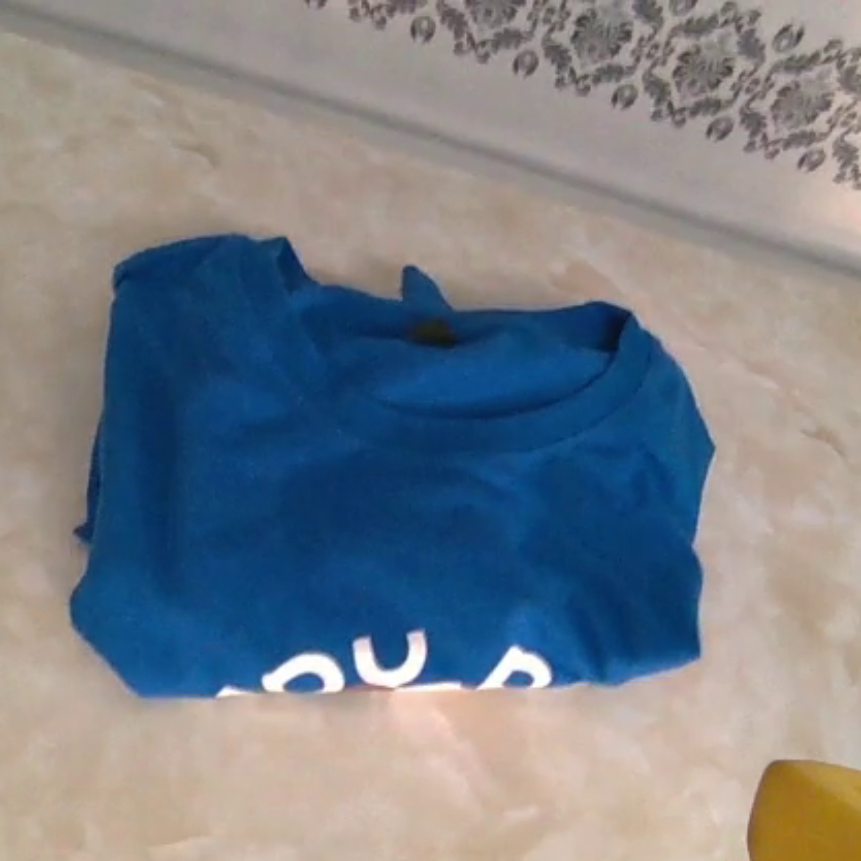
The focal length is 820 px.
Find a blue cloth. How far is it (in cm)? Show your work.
Location: (349, 486)
Edge pixels: (91, 458), (699, 501)
Size in pixels = √((699 - 91)² + (501 - 458)²) = 610 px
True size ≈ 25.3 cm
Depth = focal length × true size / size in pixels = 820 × 25.3 / 610 = 34.0 cm
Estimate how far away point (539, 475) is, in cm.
33.2
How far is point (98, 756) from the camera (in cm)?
29.1
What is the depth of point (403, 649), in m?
0.302
